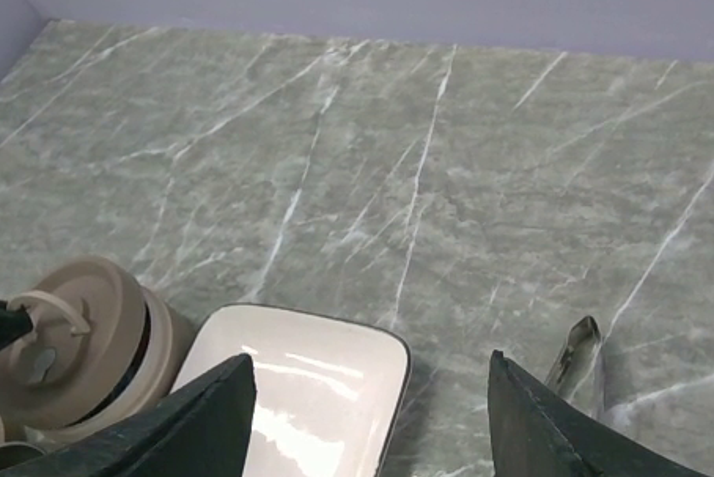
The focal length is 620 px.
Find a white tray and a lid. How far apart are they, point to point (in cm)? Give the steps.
White tray: at (331, 375), depth ≈ 38.5 cm
Lid: at (47, 383), depth ≈ 37.9 cm
Difference in the image plane ≈ 17.4 cm
Depth difference = 38.5 − 37.9 = 0.6 cm
Distance = √(difference in the image plane² + depth difference²) = √(17.4² + 0.6²) = 17.4 cm
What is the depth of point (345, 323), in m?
0.39
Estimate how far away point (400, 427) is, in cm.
37.8
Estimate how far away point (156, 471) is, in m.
0.09
